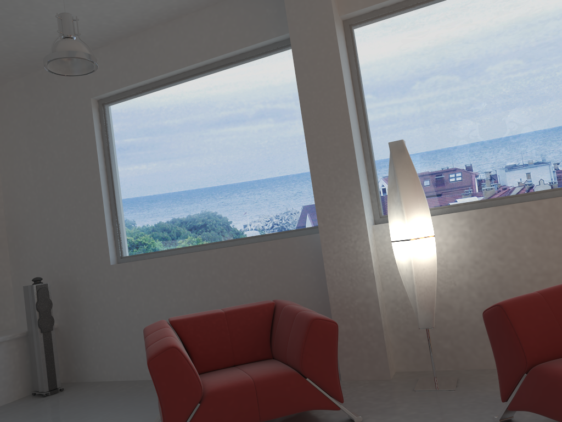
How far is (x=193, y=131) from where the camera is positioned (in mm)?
4874

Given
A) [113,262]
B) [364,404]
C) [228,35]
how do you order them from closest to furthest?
[364,404] < [228,35] < [113,262]

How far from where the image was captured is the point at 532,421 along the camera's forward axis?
265 cm

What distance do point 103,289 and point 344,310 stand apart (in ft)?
8.81

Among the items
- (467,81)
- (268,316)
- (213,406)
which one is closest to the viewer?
(213,406)

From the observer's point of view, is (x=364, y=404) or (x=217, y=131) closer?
(x=364, y=404)

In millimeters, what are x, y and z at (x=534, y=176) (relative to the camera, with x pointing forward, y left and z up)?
(3679, -1915, 259)

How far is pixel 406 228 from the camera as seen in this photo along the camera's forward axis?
3439 millimetres

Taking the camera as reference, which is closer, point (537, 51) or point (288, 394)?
point (288, 394)

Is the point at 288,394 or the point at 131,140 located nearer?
the point at 288,394

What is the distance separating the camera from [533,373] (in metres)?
2.37

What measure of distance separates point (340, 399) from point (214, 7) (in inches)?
144

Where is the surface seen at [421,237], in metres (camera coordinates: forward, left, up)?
(3.46, -1.00, -0.19)

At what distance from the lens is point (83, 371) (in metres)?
5.24

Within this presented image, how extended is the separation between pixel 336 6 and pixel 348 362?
295cm

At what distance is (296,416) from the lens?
3.25 m

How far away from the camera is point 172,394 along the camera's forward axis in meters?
2.68

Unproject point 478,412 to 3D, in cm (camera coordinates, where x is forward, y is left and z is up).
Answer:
(287, -117, -119)

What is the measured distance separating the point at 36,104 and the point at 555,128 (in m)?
5.24

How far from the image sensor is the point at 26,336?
5082 millimetres

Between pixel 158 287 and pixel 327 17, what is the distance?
9.75 feet

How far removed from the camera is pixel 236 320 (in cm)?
351

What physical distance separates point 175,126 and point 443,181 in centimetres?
267
